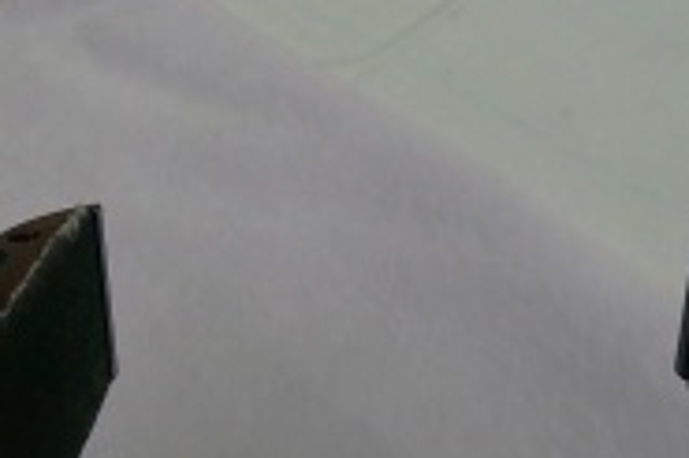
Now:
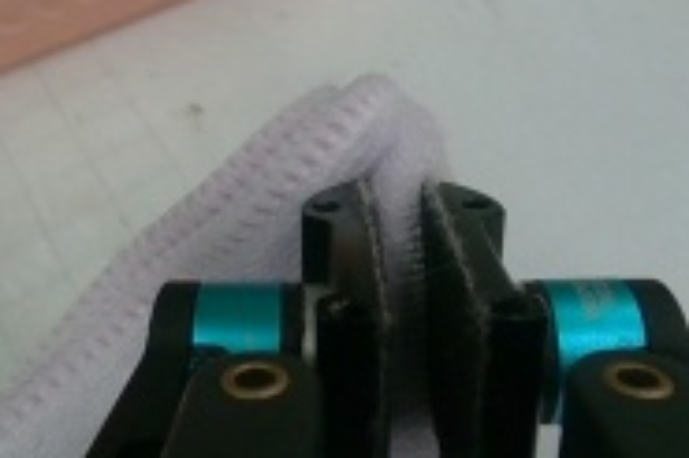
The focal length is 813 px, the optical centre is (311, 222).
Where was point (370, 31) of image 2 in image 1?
out of view
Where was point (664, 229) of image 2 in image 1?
out of view
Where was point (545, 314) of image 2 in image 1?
on the gripper
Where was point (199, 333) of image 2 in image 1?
on the gripper
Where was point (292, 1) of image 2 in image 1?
out of view
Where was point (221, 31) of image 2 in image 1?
out of view
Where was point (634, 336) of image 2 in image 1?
on the gripper
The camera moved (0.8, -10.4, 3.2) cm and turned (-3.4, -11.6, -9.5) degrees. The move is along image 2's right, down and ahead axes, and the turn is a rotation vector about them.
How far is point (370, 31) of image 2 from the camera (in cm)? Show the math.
In image 1: out of view, so can't triangulate
Estimated depth ≈ 30.3 cm
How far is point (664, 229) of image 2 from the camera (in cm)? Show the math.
In image 1: out of view, so can't triangulate
Estimated depth ≈ 23.8 cm
